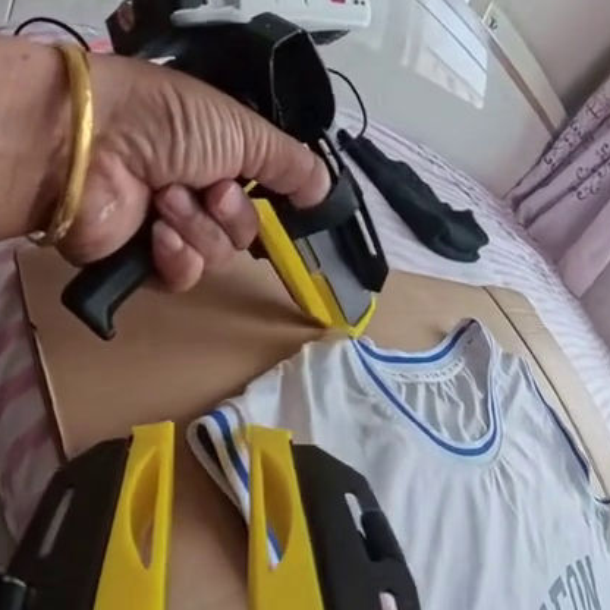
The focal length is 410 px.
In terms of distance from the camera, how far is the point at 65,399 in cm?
20.2

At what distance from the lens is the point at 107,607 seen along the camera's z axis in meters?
0.05

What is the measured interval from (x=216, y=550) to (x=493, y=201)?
6.718 ft

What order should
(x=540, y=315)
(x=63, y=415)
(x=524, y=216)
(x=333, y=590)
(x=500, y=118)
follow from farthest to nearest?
1. (x=524, y=216)
2. (x=500, y=118)
3. (x=540, y=315)
4. (x=63, y=415)
5. (x=333, y=590)

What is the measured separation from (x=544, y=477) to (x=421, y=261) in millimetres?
417

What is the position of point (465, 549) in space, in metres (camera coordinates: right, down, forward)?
(0.142, 0.185, 0.292)

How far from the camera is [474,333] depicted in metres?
0.57

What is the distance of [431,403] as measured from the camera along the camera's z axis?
398mm

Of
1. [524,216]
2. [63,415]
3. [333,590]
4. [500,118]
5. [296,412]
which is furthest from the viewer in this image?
[524,216]

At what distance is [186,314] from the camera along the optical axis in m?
0.30

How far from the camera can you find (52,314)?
0.776 ft

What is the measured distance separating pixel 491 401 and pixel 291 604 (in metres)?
0.50

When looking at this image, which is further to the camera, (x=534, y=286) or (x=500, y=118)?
(x=500, y=118)

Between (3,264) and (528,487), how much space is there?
57.8 centimetres

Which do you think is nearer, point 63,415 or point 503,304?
point 63,415

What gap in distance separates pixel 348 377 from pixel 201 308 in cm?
12.8

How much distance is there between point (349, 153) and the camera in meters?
0.95

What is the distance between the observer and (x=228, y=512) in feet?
0.68

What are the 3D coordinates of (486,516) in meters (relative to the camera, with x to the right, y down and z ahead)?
(0.178, 0.179, 0.338)

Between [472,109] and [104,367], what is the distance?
1.73m

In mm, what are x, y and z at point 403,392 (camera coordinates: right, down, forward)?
(92, 75, 375)

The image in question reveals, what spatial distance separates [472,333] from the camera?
0.57 meters

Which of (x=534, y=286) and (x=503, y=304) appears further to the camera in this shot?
(x=534, y=286)
